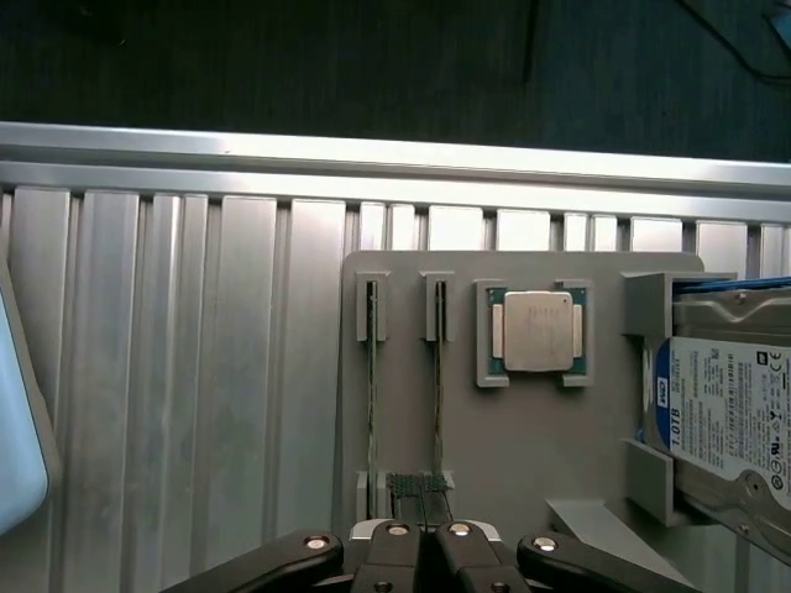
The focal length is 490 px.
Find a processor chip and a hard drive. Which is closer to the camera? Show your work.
Processor chip: pixel (537, 315), depth ≈ 26.2 cm
Hard drive: pixel (718, 400), depth ≈ 21.0 cm
Depths: 21.0 < 26.2
Closer to the camera: hard drive
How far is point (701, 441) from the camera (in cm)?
22.1
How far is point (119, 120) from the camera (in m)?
1.093
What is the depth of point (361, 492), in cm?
25.6
